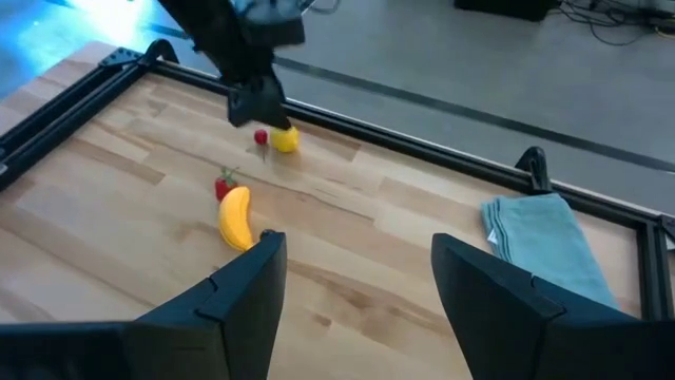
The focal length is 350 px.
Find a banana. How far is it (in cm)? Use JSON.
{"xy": [233, 217], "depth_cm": 44.0}
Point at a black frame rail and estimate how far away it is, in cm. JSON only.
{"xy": [47, 127], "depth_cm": 56.1}
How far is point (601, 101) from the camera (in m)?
1.91
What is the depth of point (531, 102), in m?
1.91
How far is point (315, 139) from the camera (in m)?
0.56
